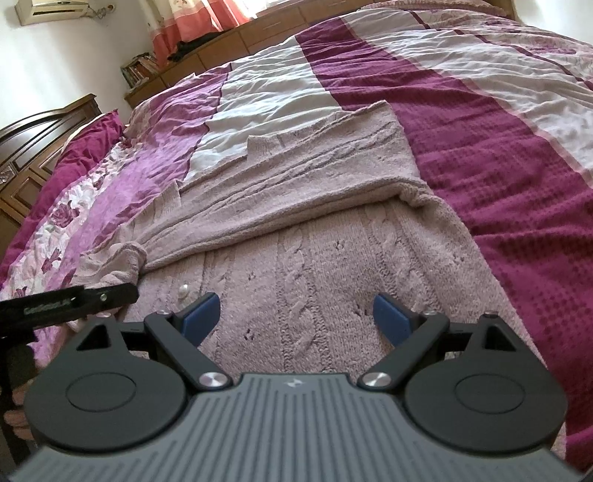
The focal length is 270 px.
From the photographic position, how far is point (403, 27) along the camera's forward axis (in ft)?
2.029

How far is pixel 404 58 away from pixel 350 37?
0.374 meters

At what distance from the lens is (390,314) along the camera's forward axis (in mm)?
107

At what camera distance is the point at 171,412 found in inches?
1.65

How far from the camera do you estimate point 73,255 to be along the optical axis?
46.2 cm

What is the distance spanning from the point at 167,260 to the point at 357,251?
0.640 feet

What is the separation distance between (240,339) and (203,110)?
2.420 feet

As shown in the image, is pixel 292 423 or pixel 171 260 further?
pixel 171 260

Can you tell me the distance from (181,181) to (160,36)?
2.409 m

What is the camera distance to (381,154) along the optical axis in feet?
0.799

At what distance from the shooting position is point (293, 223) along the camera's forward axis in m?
0.227

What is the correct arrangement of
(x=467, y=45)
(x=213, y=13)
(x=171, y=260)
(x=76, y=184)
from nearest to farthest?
(x=171, y=260) → (x=467, y=45) → (x=76, y=184) → (x=213, y=13)

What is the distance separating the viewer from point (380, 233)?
18.2 cm

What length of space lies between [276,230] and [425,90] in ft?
0.851

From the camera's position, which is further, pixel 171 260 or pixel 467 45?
pixel 467 45

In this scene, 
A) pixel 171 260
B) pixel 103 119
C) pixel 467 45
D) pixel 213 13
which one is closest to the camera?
pixel 171 260

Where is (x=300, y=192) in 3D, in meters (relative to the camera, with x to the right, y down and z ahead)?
(0.004, -0.035, 0.253)

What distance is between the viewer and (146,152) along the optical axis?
30.49 inches

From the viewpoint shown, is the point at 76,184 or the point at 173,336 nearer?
the point at 173,336

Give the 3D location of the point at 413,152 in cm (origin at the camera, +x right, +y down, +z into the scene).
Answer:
(11.1, -7.4, 24.0)

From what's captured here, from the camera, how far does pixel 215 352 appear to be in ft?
0.546

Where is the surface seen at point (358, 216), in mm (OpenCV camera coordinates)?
(46, -11, 203)

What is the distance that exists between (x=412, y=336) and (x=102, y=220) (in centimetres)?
66.4
